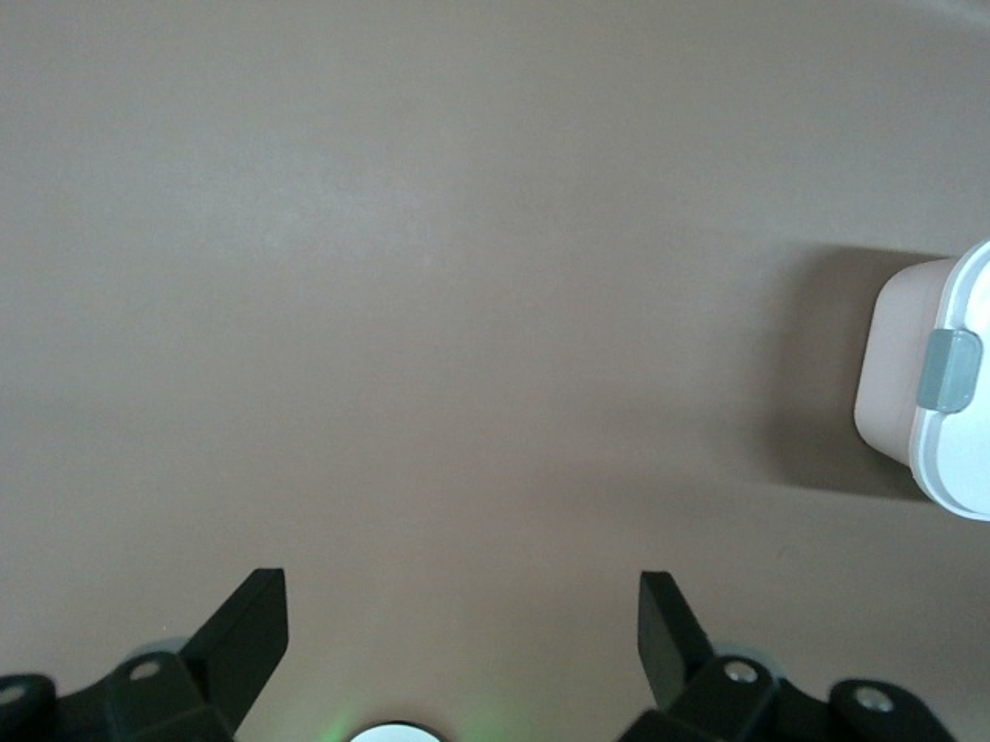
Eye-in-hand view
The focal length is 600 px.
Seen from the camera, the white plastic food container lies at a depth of 474mm.
